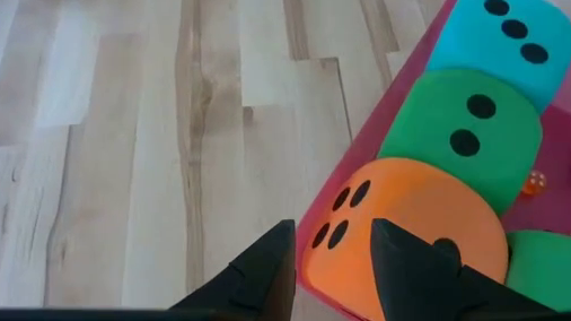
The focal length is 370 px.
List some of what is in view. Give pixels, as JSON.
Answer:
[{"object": "orange die", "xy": [412, 227]}]

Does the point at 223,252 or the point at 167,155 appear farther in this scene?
the point at 167,155

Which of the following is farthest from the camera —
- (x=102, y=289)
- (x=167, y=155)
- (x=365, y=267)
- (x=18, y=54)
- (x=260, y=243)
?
(x=18, y=54)

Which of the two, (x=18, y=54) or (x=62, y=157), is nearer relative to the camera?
(x=62, y=157)

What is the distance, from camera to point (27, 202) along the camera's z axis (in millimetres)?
284

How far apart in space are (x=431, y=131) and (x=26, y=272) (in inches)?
11.29

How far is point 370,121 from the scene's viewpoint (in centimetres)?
29.8

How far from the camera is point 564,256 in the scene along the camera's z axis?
0.168 m

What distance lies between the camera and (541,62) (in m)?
0.217

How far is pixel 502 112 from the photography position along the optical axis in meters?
0.204

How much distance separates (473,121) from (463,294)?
0.546 ft

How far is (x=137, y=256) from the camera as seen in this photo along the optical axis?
0.861ft

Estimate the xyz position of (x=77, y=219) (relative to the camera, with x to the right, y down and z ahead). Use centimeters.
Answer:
(-15.4, 4.4, 27.6)

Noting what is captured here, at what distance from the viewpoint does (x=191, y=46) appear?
1.121ft

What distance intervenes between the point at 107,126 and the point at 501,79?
295 mm

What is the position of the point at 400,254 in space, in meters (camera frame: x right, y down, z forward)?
(0.026, 0.021, 0.081)

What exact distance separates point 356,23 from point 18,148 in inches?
12.24

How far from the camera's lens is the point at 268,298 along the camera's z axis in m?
0.062
